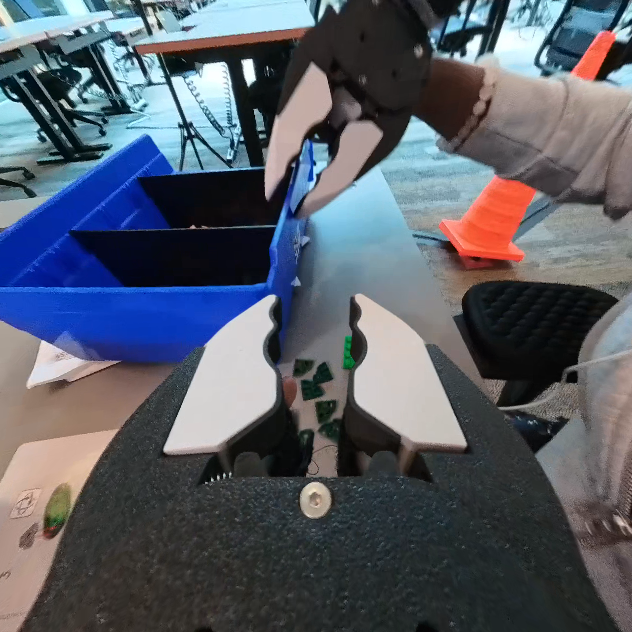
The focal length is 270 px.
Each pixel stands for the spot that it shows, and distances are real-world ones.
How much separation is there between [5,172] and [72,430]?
315.4 centimetres

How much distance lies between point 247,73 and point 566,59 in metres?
2.130

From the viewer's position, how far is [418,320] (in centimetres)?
25.5

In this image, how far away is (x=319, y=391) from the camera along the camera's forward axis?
0.714ft

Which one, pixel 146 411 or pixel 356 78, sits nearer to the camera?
pixel 146 411

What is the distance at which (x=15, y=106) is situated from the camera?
343.2 cm

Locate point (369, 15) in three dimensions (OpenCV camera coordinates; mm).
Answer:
(35, -198, 175)

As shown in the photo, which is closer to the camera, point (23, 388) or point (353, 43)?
point (353, 43)

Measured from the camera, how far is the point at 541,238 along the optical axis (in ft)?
4.354

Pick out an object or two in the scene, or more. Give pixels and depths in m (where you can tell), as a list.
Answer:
- bright green plate (348, 352)
- instruction sheet (34, 513): 0.181 m
- blue bin (137, 325): 0.187 m
- orange cone (492, 219): 1.132 m

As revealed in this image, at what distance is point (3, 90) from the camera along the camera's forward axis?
2.258m

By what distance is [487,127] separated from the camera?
0.816 feet

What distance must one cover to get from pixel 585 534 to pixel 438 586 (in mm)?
217

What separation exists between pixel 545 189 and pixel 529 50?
440.1cm

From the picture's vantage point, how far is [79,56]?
2626 millimetres

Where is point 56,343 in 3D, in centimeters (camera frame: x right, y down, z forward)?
(-21.0, 2.2, 21.5)

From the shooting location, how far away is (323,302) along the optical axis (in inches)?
10.94

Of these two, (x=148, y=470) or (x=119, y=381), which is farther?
(x=119, y=381)
